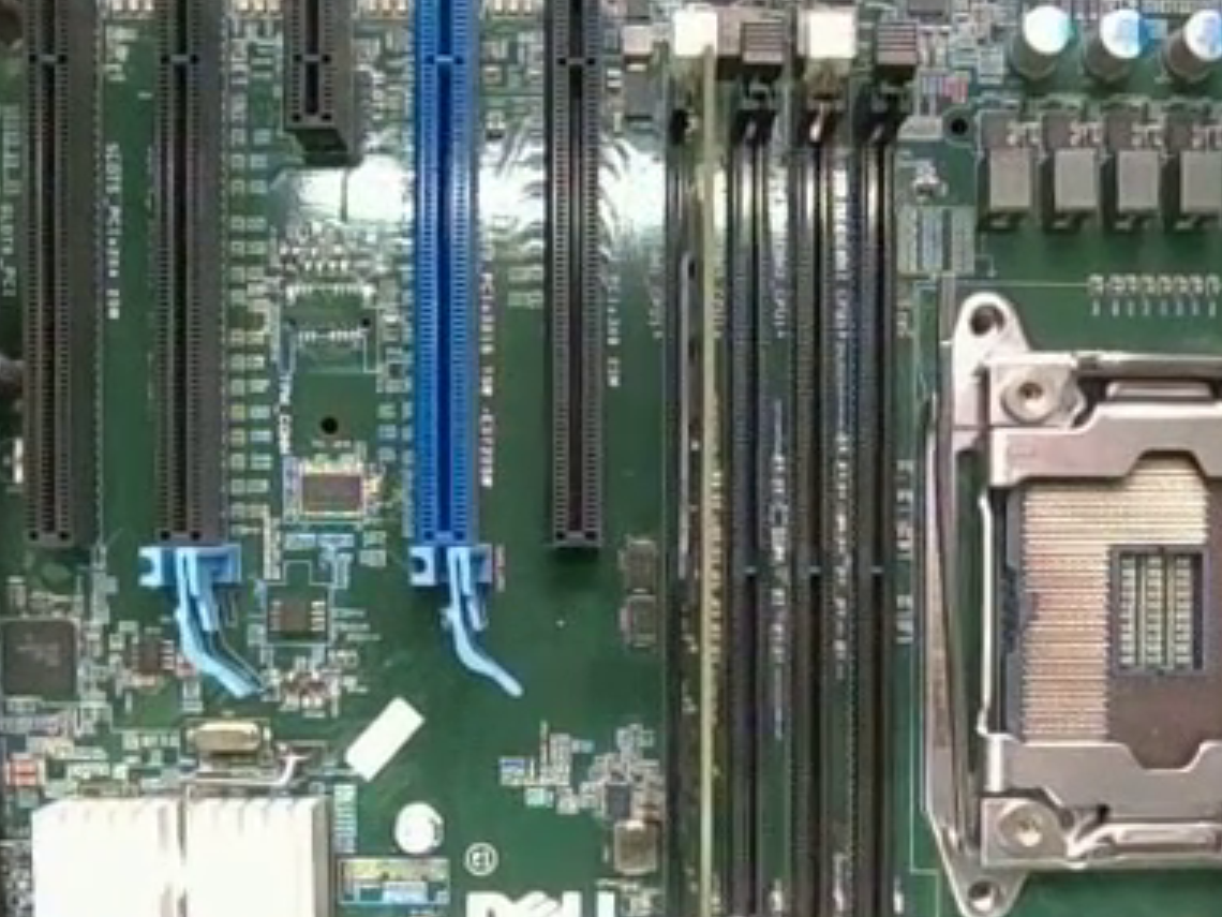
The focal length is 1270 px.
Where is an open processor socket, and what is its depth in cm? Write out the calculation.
Pixel: (1162, 612)
Edge pixels: (1152, 357), (1157, 868)
Span in pixels = √((1157 - 1152)² + (868 - 357)²) = 511 px
True span ≈ 8.3 cm
Depth = focal length · true span / span in pixels = 1270 · 8.3 / 511 = 20.6 cm
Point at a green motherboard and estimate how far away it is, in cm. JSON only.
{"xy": [374, 426], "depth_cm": 20.5}
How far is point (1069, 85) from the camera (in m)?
0.207
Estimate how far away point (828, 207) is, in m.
0.204
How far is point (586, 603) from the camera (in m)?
0.206
